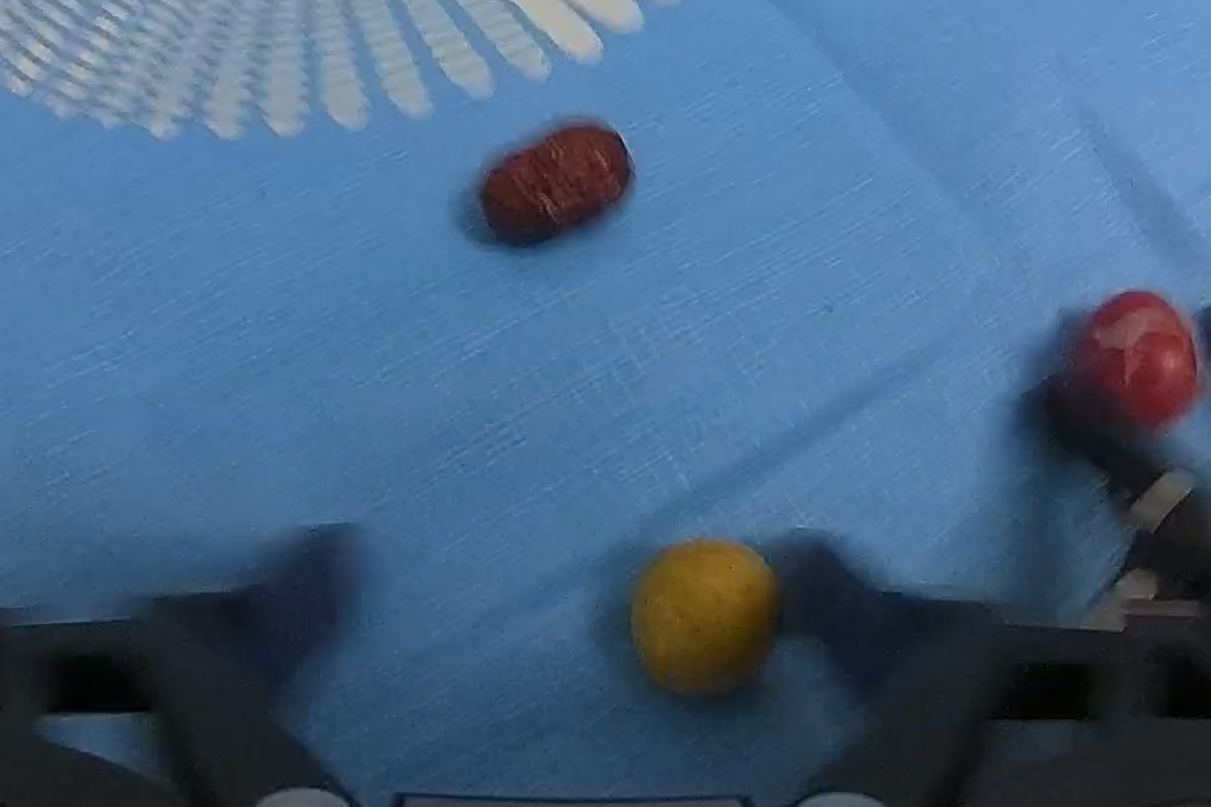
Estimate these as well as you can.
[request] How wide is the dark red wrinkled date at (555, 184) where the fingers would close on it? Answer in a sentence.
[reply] It measures about 2.0 cm.
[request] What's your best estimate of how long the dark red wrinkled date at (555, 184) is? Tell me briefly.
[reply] Maybe 3.2 cm.
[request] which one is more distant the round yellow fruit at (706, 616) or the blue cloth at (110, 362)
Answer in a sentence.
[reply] It's the blue cloth.
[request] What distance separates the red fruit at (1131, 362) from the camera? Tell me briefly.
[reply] 16.5 cm, roughly.
